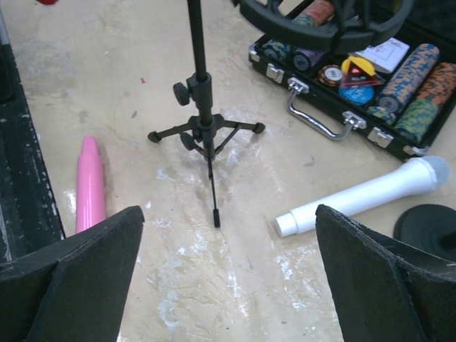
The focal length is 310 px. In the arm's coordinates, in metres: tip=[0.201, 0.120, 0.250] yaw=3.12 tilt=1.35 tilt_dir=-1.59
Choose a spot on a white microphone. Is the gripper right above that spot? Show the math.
White microphone: pixel (423, 174)
Going straight down, the gripper lands at: (227, 305)
Offset right in the image ≈ 0.243 m
Offset up in the image ≈ 0.142 m
Image right, in the arm's axes = (cos(yaw), sin(yaw)) = (cos(3.12), sin(3.12)) = (-1.000, 0.022)
Image up, in the arm's axes = (-sin(yaw), cos(yaw)) = (-0.022, -1.000)
Move = offset right × image right + offset up × image up = 0.243 × (-1.000, 0.022) + 0.142 × (-0.022, -1.000) = (-0.246, -0.137) m
Target = tip + move = (0.201, 0.120) + (-0.246, -0.137) = (-0.045, -0.017) m
Distance to move = √((-0.246)² + (-0.137)²) = 0.282 m
Lined up (within 0.02 m)? 0.282 ≥ 0.02, so no
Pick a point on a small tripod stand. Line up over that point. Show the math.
Small tripod stand: pixel (205, 124)
Going straight down, the gripper lands at: (227, 305)
Offset right in the image ≈ -0.025 m
Offset up in the image ≈ 0.171 m
Image right, in the arm's axes = (cos(yaw), sin(yaw)) = (cos(3.12), sin(3.12)) = (-1.000, 0.022)
Image up, in the arm's axes = (-sin(yaw), cos(yaw)) = (-0.022, -1.000)
Move = offset right × image right + offset up × image up = -0.025 × (-1.000, 0.022) + 0.171 × (-0.022, -1.000) = (0.021, -0.172) m
Target = tip + move = (0.201, 0.120) + (0.021, -0.172) = (0.222, -0.052) m
Distance to move = √(0.021² + (-0.172)²) = 0.173 m
Lined up already (within 0.02 m)? 0.173 ≥ 0.02, so no
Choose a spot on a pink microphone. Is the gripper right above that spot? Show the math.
Pink microphone: pixel (92, 215)
Going straight down, the gripper lands at: (227, 305)
Offset right in the image ≈ -0.161 m
Offset up in the image ≈ 0.093 m
Image right, in the arm's axes = (cos(yaw), sin(yaw)) = (cos(3.12), sin(3.12)) = (-1.000, 0.022)
Image up, in the arm's axes = (-sin(yaw), cos(yaw)) = (-0.022, -1.000)
Move = offset right × image right + offset up × image up = -0.161 × (-1.000, 0.022) + 0.093 × (-0.022, -1.000) = (0.159, -0.097) m
Target = tip + move = (0.201, 0.120) + (0.159, -0.097) = (0.360, 0.023) m
Distance to move = √(0.159² + (-0.097)²) = 0.186 m
Lined up (within 0.02 m)? 0.186 ≥ 0.02, so no
